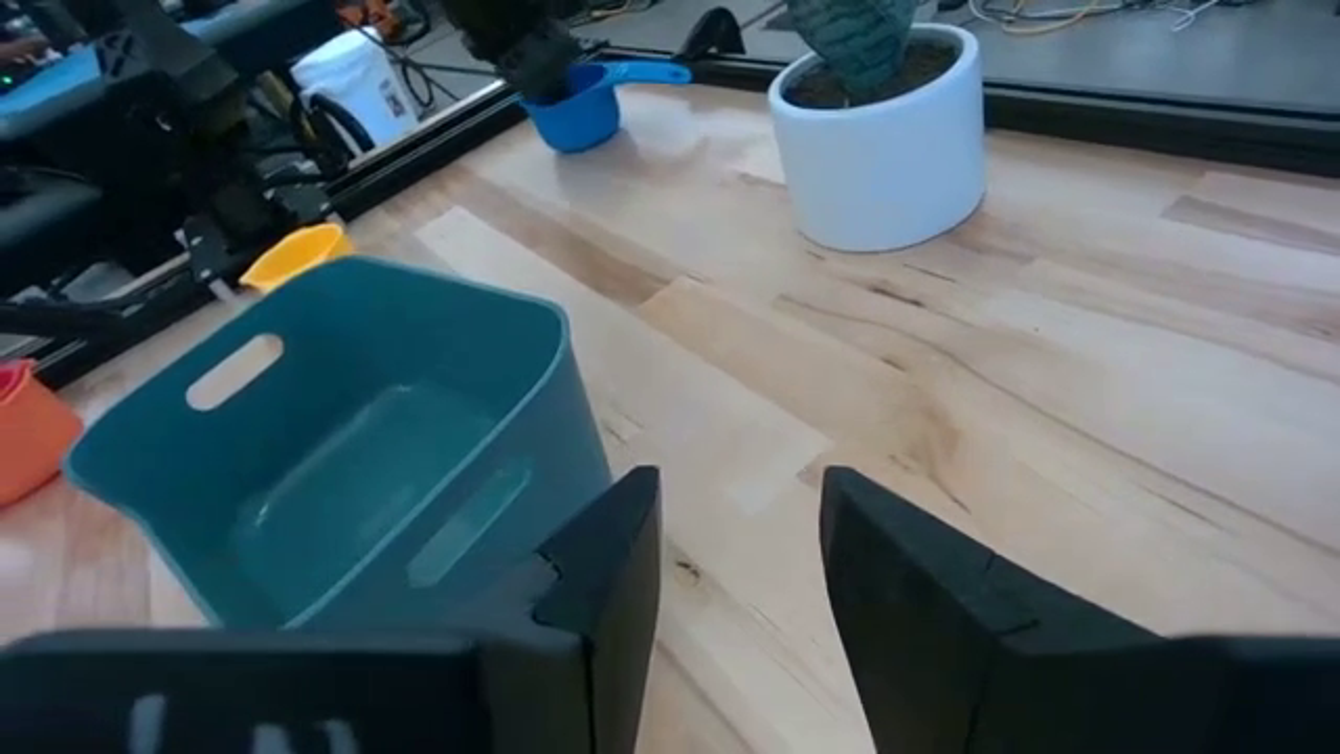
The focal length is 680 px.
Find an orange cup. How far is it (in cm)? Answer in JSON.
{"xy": [38, 422], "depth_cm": 44.4}
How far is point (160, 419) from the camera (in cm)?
30.2
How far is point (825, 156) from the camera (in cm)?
31.9
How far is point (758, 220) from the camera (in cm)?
40.1
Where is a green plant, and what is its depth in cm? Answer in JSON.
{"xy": [853, 42], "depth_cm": 30.7}
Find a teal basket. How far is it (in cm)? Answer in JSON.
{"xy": [338, 495], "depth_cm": 32.6}
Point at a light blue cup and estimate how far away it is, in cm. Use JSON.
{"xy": [574, 122], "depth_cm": 55.8}
